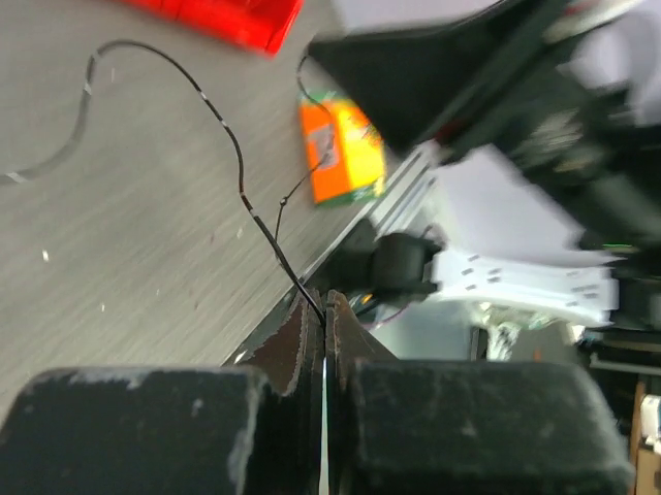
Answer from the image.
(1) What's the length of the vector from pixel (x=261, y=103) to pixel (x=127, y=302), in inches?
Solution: Approx. 10.9 inches.
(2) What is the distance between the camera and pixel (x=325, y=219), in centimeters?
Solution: Approx. 56.0 centimeters.
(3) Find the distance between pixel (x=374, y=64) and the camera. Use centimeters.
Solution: Approx. 19.7 centimeters.
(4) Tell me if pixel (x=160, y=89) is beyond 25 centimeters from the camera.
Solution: Yes.
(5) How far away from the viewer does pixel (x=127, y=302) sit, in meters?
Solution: Approx. 0.367 meters.
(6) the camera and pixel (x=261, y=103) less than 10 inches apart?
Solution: No.
